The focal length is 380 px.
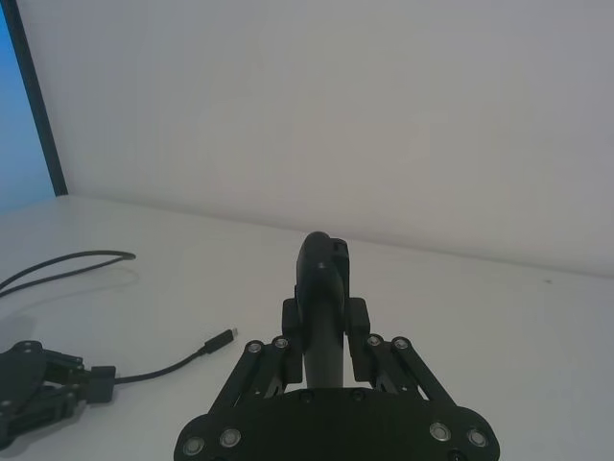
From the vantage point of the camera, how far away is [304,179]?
24.52 inches

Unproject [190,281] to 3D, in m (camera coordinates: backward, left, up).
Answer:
(-0.473, 0.149, -0.064)

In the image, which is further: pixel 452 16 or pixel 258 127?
pixel 258 127

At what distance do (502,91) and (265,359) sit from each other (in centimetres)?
48.5

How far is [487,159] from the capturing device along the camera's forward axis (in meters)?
0.521

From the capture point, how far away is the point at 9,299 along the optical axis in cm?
42.6

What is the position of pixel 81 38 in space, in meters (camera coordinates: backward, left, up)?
(-0.635, 0.388, 0.326)

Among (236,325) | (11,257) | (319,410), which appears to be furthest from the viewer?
(11,257)

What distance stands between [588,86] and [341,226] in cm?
38.0

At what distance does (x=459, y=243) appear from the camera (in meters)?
0.589

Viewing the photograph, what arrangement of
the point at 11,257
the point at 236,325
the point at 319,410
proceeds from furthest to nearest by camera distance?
the point at 11,257, the point at 236,325, the point at 319,410

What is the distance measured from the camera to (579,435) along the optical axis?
0.303 m

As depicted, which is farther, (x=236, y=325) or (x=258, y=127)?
(x=258, y=127)

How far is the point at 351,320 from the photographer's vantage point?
159mm

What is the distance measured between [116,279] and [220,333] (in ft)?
0.590

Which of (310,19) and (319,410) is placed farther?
(310,19)

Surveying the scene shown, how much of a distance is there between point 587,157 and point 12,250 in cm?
78.8

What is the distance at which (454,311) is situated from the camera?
435mm

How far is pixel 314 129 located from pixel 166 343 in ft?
1.215

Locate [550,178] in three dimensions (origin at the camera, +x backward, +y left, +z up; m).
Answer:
(-0.506, -0.327, 0.071)

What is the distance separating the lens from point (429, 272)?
50.7 centimetres

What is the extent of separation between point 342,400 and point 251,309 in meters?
0.327

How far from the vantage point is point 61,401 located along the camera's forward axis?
0.277 m
